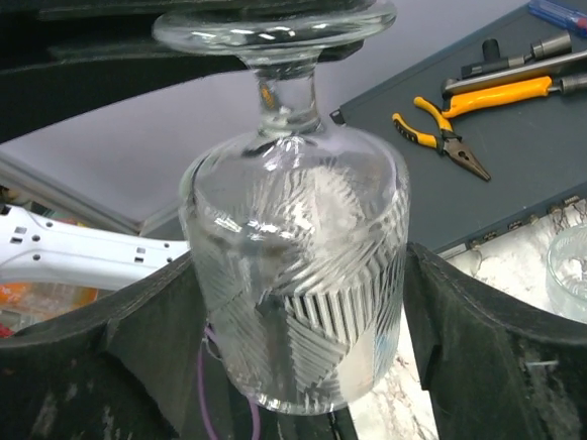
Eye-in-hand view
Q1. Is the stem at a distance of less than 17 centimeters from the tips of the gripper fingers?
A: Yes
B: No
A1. A

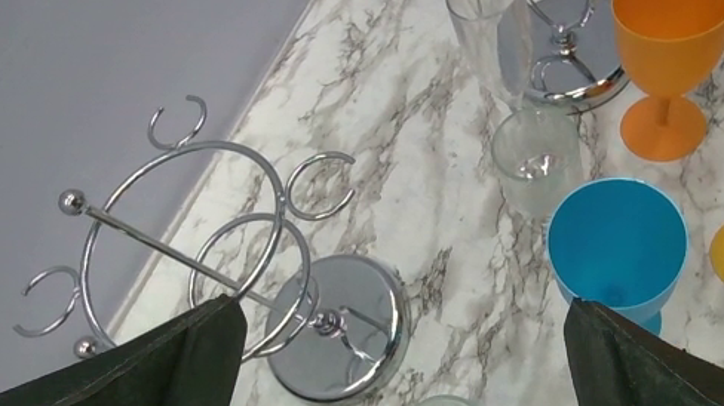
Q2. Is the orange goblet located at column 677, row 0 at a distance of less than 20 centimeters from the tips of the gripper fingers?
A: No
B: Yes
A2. A

